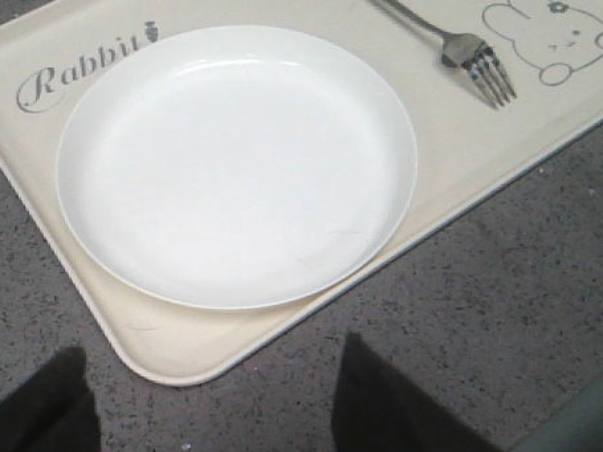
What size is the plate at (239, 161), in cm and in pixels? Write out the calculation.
True size: about 18.3 cm
Edges: (57, 167), (415, 167)
Size in the image = 415 - 57 = 358 px
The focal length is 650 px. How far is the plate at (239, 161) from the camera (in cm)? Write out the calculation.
Distance = focal length * true size / size in the image = 650 * 18.3 / 358 = 33.2 cm
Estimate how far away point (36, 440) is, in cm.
8.9
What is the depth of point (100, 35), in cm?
41.6
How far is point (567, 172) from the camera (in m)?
0.339
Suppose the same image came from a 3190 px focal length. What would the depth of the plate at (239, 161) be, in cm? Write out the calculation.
Distance = focal length * true size / size in the image = 3190 * 18.3 / 358 = 163.1 cm
